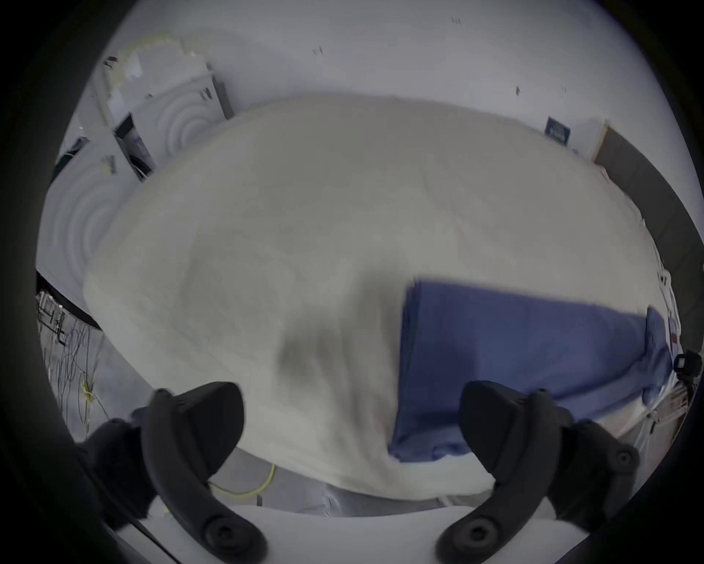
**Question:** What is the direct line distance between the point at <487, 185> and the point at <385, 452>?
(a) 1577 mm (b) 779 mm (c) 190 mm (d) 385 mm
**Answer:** d

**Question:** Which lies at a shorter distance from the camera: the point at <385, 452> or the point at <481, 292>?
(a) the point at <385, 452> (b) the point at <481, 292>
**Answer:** a

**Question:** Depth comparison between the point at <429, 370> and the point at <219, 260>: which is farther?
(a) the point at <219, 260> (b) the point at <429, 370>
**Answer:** a

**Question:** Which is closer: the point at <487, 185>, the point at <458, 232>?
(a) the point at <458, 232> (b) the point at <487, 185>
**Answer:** a

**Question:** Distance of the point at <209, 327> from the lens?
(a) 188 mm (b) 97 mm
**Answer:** a

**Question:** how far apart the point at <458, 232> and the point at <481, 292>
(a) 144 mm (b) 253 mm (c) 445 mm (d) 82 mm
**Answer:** d

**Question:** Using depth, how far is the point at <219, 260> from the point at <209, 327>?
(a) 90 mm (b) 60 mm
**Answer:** a

